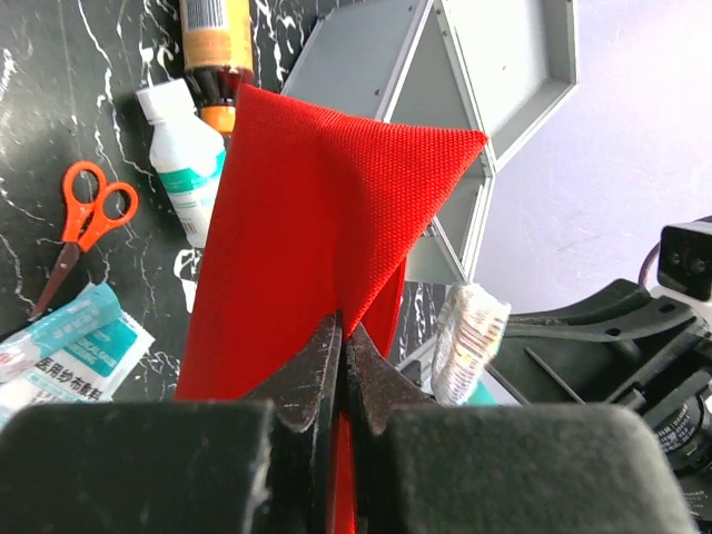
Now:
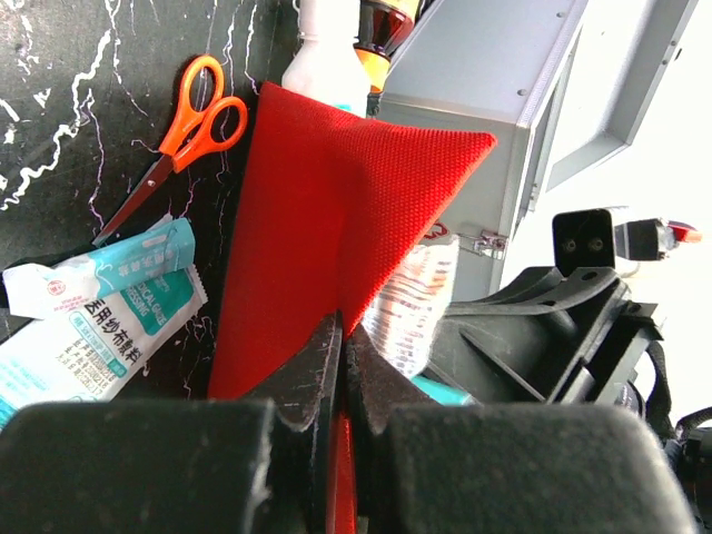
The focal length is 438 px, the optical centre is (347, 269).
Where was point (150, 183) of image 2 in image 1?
[63, 265]
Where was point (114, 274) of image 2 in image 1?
[50, 338]
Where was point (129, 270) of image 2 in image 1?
[63, 333]
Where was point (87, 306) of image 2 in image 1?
[37, 366]
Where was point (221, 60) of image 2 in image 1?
[96, 160]
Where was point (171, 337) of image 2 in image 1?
[129, 374]
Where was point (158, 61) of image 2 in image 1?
[40, 180]
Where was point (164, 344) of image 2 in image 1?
[123, 380]
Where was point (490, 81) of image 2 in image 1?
[352, 91]
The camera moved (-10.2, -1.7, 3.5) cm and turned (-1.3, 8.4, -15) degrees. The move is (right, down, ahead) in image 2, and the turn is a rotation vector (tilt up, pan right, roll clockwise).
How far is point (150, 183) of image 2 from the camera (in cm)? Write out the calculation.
Same point in image 1: (63, 265)
Lens distortion: small
Corrected for the turn = (63, 265) rotated by (1.3, -8.4, 15) degrees = (-25, 163)
Disparity in x = -25 − 150 = -175 px
Pixels from centre = -25 − 347 = -372 px
Depth = (focal length × move right − pixels from centre × move ahead) ÷ disparity = (438 × (-10.2) − (-372) × 3.5) ÷ (-175) = (-4467.6 − (-1302)) ÷ (-175) = -3165.6 ÷ (-175) = 18.1 cm
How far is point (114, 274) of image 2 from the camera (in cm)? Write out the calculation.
Same point in image 1: (50, 338)
Lens distortion: small
Corrected for the turn = (50, 338) rotated by (1.3, -8.4, 15) degrees = (-62, 238)
Disparity in x = -62 − 114 = -176 px
Pixels from centre = -62 − 347 = -409 px
Depth = (focal length × move right − pixels from centre × move ahead) ÷ disparity = (438 × (-10.2) − (-409) × 3.5) ÷ (-176) = (-4467.6 − (-1431.5)) ÷ (-176) = -3036.1 ÷ (-176) = 17.3 cm
